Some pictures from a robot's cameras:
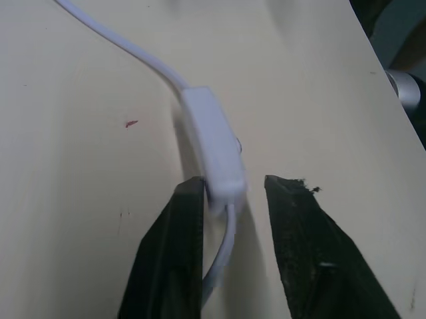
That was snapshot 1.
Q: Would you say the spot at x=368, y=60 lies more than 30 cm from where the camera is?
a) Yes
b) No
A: b
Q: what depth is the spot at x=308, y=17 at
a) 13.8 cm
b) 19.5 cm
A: b
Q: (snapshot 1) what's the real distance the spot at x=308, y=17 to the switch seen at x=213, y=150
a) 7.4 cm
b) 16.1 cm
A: b
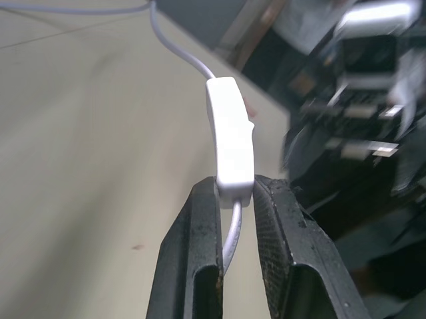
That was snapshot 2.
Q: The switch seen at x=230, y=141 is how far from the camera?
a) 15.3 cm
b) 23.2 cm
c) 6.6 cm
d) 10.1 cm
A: d
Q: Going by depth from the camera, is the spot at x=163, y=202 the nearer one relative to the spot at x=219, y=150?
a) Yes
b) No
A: b
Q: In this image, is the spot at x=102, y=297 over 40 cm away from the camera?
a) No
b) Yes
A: a
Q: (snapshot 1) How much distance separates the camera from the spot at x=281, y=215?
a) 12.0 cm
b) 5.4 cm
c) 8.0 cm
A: c
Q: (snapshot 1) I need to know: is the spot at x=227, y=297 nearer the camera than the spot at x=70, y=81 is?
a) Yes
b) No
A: a
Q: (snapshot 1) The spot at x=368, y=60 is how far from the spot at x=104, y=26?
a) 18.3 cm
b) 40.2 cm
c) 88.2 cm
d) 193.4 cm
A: a
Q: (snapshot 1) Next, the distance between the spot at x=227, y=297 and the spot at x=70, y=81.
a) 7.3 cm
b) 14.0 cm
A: b
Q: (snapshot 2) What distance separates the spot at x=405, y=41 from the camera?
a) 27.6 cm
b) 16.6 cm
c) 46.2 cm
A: b
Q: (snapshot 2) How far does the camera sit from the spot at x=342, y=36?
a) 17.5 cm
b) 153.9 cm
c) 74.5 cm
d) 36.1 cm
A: a
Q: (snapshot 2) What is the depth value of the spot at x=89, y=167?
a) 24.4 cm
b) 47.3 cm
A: a
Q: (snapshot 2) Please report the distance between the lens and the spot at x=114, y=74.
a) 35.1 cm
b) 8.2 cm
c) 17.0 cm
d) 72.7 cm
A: a
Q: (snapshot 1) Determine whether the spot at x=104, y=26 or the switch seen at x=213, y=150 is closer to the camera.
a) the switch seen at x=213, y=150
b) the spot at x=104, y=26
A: a
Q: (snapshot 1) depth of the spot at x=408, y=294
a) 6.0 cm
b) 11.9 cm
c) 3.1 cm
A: b
